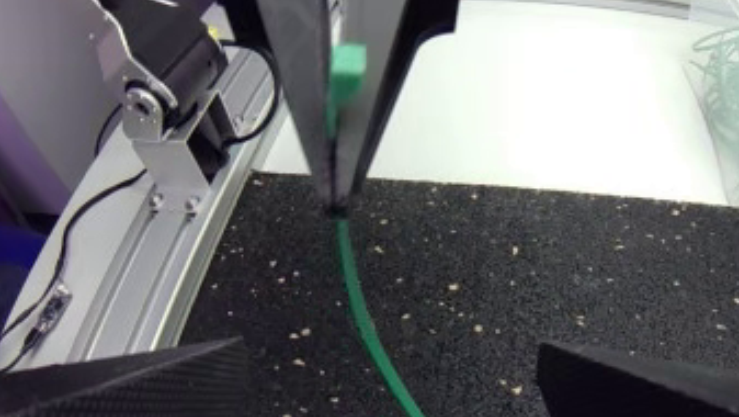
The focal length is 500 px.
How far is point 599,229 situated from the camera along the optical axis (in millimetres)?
347

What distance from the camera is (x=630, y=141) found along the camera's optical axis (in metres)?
0.415

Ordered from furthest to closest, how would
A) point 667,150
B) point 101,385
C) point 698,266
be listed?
1. point 667,150
2. point 698,266
3. point 101,385

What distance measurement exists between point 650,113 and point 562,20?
7.63 inches

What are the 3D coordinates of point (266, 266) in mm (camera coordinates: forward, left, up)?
(376, 79, -44)

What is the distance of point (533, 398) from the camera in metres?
0.278

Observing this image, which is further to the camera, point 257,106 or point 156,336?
point 257,106

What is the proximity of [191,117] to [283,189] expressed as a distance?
0.330 ft

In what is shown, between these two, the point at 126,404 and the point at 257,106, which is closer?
the point at 126,404

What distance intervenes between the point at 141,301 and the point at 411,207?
0.222m

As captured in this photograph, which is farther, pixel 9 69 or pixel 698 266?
pixel 9 69

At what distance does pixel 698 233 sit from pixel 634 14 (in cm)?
37.8

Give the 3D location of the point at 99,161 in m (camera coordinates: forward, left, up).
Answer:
(0.521, 0.315, 0.057)

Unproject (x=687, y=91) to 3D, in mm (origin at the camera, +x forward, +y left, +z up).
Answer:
(452, -343, 131)

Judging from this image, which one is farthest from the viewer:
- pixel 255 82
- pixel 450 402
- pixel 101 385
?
pixel 255 82

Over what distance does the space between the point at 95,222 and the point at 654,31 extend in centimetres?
68.8

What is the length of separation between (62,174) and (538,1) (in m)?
1.312

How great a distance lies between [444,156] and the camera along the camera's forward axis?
1.431 feet

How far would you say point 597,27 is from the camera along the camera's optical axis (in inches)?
21.56

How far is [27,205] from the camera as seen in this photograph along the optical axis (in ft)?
4.744

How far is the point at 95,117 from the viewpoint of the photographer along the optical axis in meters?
1.313

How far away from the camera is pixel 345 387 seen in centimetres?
30.4

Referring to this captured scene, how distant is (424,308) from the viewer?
0.332 metres
